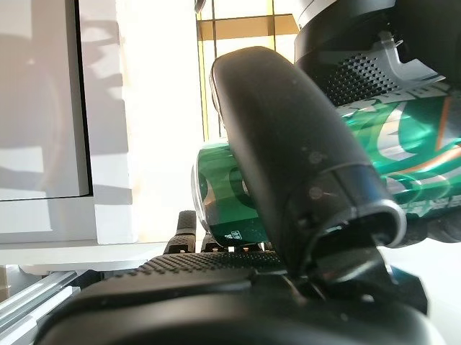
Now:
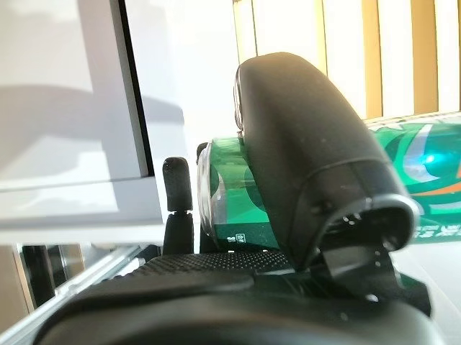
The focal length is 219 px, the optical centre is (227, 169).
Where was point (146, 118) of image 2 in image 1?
[89, 136]
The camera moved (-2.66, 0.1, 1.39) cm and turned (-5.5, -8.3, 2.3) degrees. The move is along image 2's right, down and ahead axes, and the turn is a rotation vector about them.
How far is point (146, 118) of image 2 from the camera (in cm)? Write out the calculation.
Same point in image 1: (89, 136)
Lens distortion: small
With the camera's turn undone = (89, 136) rotated by (5.5, 8.3, -2.3) degrees = (126, 122)
Disparity in x = 126 - 146 = -20 px
Pixels from centre = 126 - 227 = -101 px
Depth = (focal length * move right - pixels from centre * move ahead) / disparity = (219 * (-2.66) - (-101) * 1.39) / (-20) = (-582.54 - (-140.39)) / (-20) = -442.15 / (-20) = 22.1 cm
